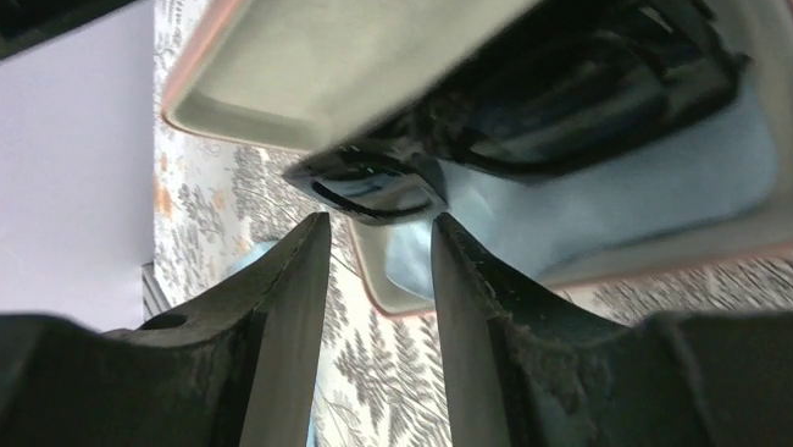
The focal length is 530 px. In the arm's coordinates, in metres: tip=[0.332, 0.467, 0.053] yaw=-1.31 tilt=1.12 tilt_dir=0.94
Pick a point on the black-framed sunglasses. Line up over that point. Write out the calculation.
Black-framed sunglasses: at (580, 93)
Where the gripper would land: (474, 208)
Gap right in the picture ≈ 0.056 m
Gap up in the picture ≈ 0.036 m
Picture right, in the arm's axes = (cos(yaw), sin(yaw)) = (cos(-1.31), sin(-1.31)) = (0.258, -0.966)
Picture up, in the arm's axes = (-sin(yaw), cos(yaw)) = (0.966, 0.258)
Move = gap right × picture right + gap up × picture up = 0.056 × (0.258, -0.966) + 0.036 × (0.966, 0.258) = (0.049, -0.045) m
Target = tip + move = (0.332, 0.467) + (0.049, -0.045) = (0.381, 0.422) m
Distance to move = √(0.049² + (-0.045)²) = 0.067 m
Lined up before the move (within 0.02 m)? 0.067 ≥ 0.02, so no
